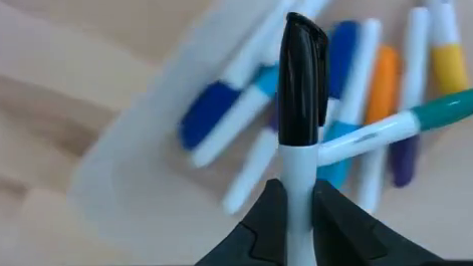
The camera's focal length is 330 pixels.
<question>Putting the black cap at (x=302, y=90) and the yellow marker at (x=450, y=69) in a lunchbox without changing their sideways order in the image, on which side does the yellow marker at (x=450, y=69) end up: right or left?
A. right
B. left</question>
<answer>A</answer>
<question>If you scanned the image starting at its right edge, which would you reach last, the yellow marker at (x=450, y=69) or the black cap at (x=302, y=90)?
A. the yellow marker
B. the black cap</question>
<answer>B</answer>
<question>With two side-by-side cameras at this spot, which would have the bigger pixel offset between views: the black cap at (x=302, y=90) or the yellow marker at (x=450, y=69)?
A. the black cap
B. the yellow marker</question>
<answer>A</answer>
